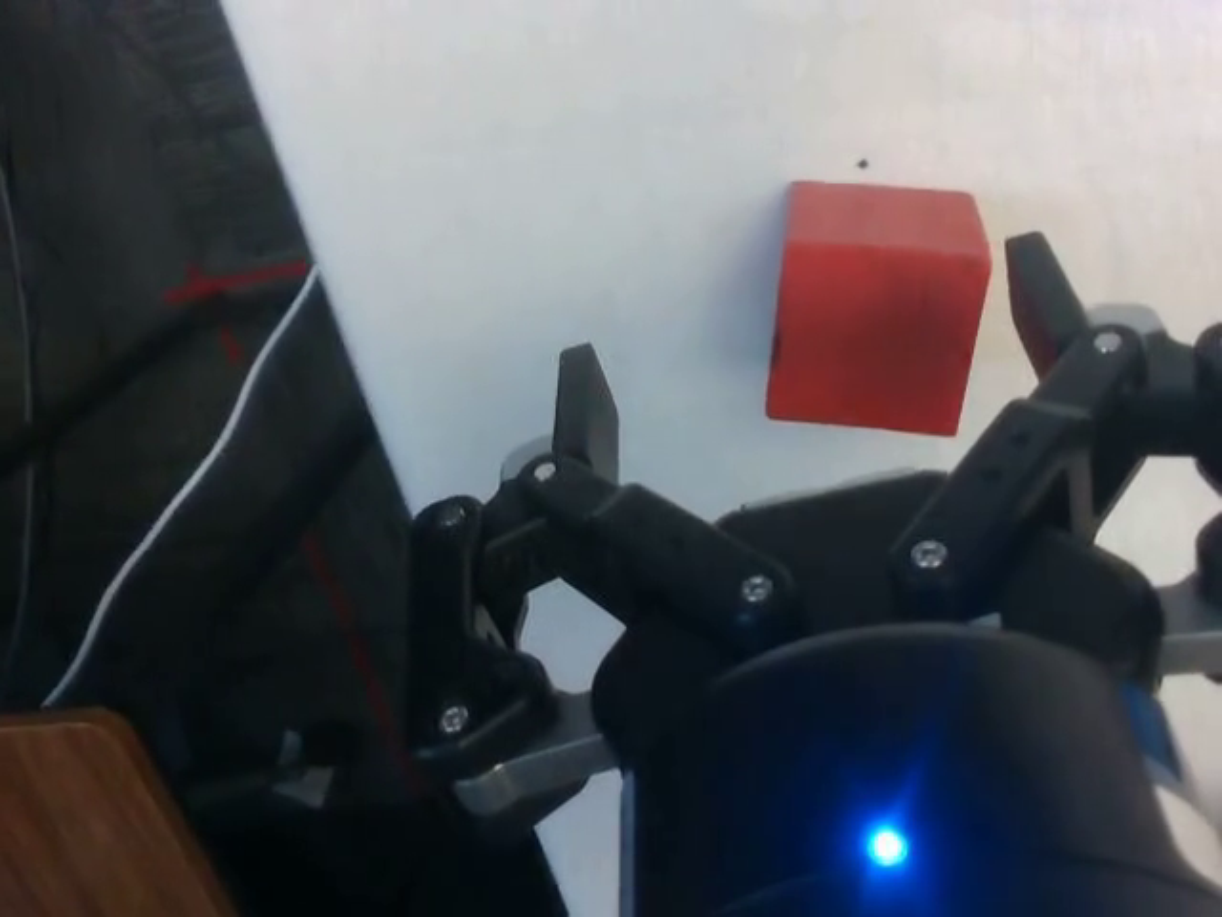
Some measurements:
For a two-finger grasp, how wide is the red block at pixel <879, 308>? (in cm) Around 4.8 cm, I'd say.
